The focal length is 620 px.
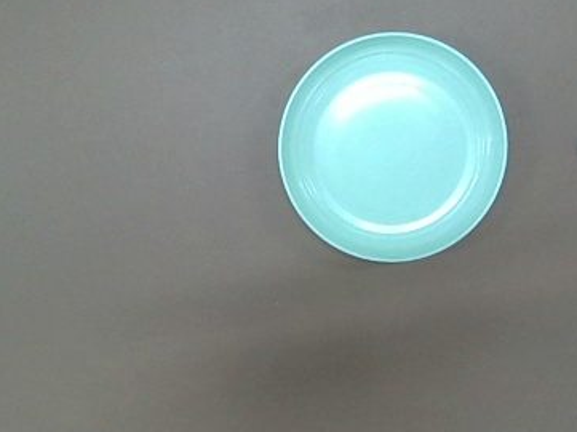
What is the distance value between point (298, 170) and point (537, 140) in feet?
0.71

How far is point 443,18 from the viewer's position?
0.53 meters

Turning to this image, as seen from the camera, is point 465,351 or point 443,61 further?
point 465,351

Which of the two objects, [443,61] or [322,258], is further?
[322,258]

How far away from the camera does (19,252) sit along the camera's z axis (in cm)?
59.2

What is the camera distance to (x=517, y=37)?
1.742ft

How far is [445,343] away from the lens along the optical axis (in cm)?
57.0

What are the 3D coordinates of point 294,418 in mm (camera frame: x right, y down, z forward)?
(7, 193, 591)

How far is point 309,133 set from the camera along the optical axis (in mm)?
543

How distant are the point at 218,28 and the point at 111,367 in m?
0.33

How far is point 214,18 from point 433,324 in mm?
339

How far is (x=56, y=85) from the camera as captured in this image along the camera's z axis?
1.868 ft

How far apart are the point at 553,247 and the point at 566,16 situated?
0.20 m

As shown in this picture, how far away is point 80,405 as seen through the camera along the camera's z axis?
23.90 inches

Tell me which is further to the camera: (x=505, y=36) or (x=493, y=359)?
(x=493, y=359)

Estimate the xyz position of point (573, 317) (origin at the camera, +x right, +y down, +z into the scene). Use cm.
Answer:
(26.5, 9.5, 55.7)

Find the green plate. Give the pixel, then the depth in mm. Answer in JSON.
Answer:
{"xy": [393, 148], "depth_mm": 543}

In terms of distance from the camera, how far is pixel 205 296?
1.913 ft
